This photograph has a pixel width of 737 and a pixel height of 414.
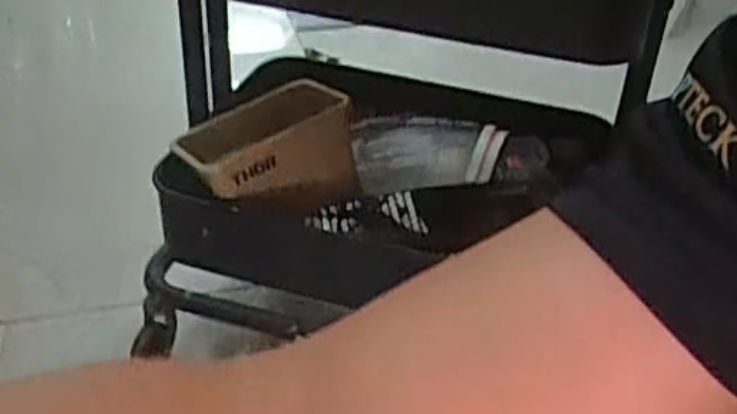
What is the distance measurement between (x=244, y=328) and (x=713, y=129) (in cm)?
67.3

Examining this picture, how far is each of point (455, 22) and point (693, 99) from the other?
579 mm

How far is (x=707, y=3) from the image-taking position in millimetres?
678

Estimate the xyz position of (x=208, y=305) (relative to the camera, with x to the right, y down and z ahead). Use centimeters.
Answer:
(-15.1, 9.4, 83.2)

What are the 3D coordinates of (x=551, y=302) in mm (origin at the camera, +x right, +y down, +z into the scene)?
(46, 24, 216)

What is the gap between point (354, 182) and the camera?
839mm

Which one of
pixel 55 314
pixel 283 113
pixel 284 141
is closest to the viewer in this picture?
pixel 284 141

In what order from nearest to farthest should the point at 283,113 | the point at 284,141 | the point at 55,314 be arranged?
the point at 284,141
the point at 283,113
the point at 55,314

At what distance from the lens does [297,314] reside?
33.39 inches

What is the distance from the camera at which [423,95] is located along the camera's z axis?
0.996 metres

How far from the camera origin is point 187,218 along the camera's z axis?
2.668 ft

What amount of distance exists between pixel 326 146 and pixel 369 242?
0.334ft

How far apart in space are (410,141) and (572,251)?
0.702 metres

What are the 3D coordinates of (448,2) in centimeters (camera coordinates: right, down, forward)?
(7.3, -18.8, 78.9)

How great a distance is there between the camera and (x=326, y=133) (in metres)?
0.802

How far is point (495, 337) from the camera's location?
0.728 feet

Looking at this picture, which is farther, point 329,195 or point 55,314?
point 55,314

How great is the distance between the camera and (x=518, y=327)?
0.720 feet

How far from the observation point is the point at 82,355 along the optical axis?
981 mm

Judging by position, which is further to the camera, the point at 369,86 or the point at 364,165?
the point at 369,86

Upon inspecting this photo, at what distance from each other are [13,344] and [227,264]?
285mm

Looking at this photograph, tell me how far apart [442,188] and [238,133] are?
0.206m

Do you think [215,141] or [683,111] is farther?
[215,141]
